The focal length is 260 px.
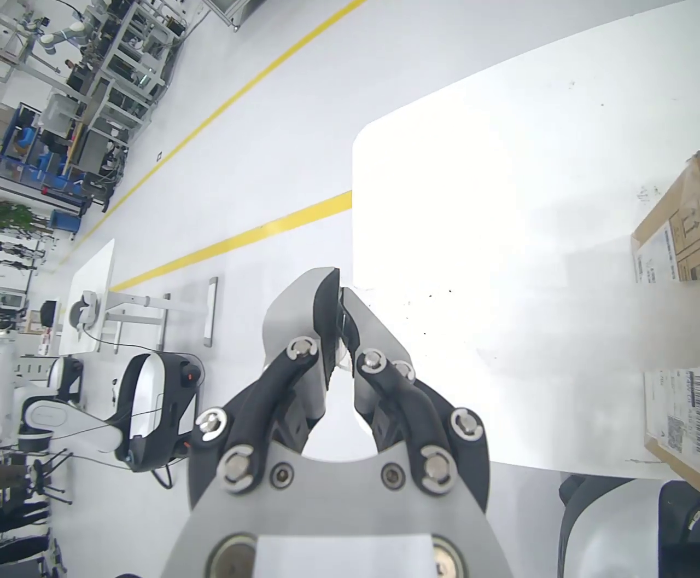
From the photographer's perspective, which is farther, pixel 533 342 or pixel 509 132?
pixel 509 132

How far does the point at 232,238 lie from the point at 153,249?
136.7 centimetres

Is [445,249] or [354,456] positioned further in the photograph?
[354,456]

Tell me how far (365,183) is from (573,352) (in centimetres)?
42.2

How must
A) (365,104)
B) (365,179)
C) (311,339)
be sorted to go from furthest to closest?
(365,104) > (365,179) > (311,339)

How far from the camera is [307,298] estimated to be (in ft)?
0.361

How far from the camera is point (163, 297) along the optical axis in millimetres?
2263

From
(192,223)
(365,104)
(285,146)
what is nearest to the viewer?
(365,104)

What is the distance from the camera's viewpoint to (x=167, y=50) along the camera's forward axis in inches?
138.64

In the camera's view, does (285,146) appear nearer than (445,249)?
No

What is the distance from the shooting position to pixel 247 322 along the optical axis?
1.580 meters

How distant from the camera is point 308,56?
5.800ft

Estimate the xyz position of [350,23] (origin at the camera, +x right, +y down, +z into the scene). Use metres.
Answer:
(0.063, -1.746, 1.591)

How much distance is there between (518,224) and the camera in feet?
1.145

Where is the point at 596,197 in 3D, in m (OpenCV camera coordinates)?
(0.319, -0.118, 0.304)

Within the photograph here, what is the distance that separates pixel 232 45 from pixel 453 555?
3.778 m

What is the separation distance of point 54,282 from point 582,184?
23.864ft

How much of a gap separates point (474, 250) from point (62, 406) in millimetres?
1860

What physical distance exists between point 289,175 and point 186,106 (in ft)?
7.931

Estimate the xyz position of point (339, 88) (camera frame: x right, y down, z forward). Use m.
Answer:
(-0.010, -1.222, 1.528)

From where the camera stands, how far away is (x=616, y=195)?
0.292 metres

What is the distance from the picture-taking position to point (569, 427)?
0.281 m

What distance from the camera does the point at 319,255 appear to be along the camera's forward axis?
1.363 m
